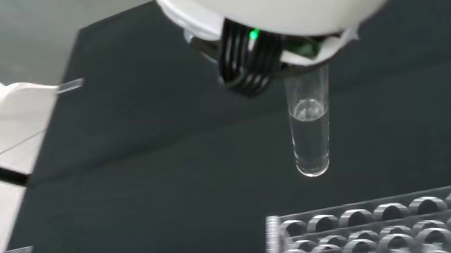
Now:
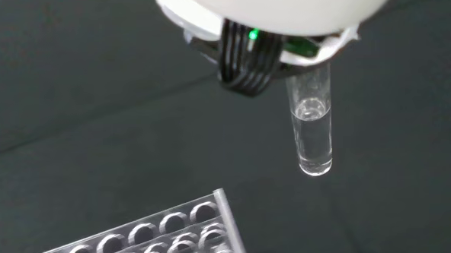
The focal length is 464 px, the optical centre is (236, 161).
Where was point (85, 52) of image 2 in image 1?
[397, 2]
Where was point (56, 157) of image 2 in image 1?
[378, 105]
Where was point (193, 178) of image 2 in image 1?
out of view
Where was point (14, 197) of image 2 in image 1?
[338, 140]
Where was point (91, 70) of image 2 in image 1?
[406, 19]
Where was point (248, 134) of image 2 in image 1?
out of view
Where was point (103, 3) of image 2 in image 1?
out of view
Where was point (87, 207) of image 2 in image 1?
[421, 157]
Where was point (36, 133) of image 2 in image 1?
[353, 81]
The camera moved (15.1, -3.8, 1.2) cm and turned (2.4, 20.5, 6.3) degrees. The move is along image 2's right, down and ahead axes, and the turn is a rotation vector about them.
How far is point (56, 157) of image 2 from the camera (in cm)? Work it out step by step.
Match in image 1: (378, 105)
Lens distortion: small
With the camera's turn undone = (378, 105) rotated by (-2.4, -20.5, -6.3) degrees = (202, 121)
Disparity in x = 202 - 56 = 146 px
Pixels from centre = 202 - 236 = -34 px
Depth = (focal length * move right - pixels from centre * move ahead) / disparity = (464 * 15.1 - (-34) * 1.2) / 146 = (7006.4 - (-40.8)) / 146 = 7047.2 / 146 = 48.3 cm
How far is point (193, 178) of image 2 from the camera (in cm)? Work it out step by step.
Match in image 1: out of view, so can't triangulate
Depth by eye: about 45.1 cm
